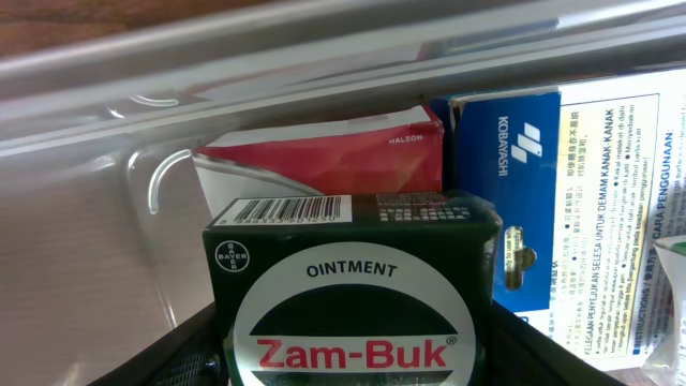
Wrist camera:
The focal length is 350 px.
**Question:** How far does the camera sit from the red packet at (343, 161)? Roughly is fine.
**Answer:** ~96 mm

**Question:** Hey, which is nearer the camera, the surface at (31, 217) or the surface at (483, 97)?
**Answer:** the surface at (483, 97)

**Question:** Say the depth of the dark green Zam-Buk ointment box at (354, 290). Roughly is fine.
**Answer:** ~73 mm

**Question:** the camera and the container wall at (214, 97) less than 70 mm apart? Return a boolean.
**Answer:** false

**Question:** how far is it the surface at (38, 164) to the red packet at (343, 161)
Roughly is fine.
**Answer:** ~129 mm

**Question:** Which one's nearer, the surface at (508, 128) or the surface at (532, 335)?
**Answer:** the surface at (532, 335)

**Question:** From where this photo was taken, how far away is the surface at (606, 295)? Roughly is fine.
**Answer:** ~113 mm

